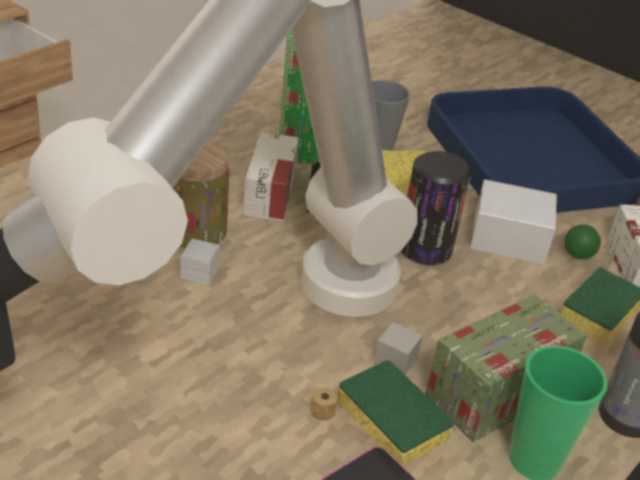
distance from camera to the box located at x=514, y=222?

approximately 3.5 feet

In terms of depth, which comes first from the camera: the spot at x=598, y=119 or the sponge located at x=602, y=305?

the sponge located at x=602, y=305

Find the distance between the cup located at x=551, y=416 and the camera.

approximately 2.5 feet

